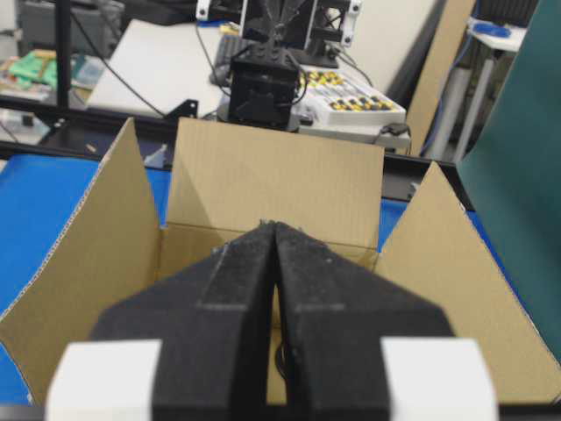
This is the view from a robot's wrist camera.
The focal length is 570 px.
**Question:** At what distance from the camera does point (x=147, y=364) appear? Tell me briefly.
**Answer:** In camera coordinates, point (x=147, y=364) has a depth of 8.0cm.

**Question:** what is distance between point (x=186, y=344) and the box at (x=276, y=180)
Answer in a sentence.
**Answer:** A string stretched from point (x=186, y=344) to the box at (x=276, y=180) would measure 40.9cm.

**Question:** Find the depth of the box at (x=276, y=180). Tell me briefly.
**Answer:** The depth at the box at (x=276, y=180) is 49.0cm.

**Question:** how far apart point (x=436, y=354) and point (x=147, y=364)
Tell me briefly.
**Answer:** Measured point to point, point (x=436, y=354) and point (x=147, y=364) are 4.1cm apart.

